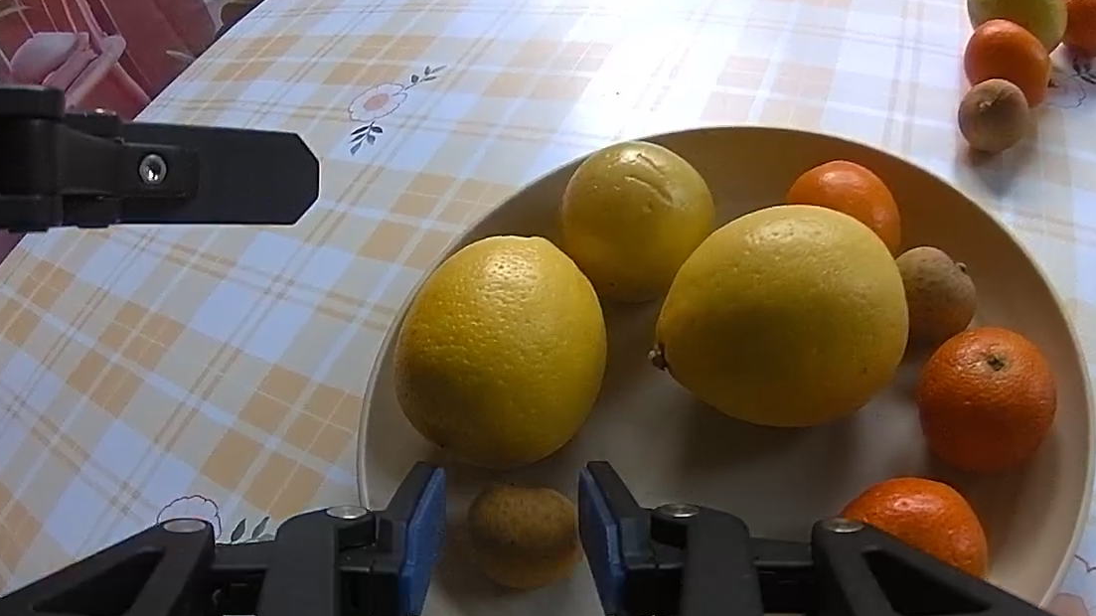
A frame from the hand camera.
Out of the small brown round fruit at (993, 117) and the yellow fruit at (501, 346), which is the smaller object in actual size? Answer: small brown round fruit
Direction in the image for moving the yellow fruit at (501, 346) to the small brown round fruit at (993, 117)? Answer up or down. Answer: up
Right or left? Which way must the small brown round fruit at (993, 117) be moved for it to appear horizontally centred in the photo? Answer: left
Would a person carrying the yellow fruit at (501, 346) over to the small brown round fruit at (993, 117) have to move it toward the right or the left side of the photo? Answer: right
